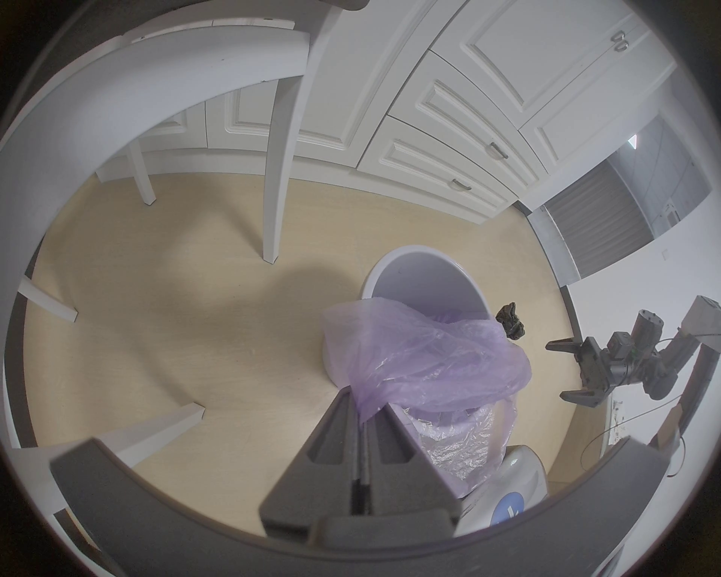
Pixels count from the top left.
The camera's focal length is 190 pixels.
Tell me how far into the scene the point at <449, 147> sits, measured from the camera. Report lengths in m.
0.470
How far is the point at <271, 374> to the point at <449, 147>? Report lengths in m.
0.735
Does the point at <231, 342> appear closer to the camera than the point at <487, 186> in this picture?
Yep.
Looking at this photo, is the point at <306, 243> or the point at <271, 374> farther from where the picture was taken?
point at <306, 243>
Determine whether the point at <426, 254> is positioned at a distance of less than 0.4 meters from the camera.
Yep.
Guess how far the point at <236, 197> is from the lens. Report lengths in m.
0.417
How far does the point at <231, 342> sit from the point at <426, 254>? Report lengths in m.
0.360
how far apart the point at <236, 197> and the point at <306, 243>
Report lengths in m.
0.227
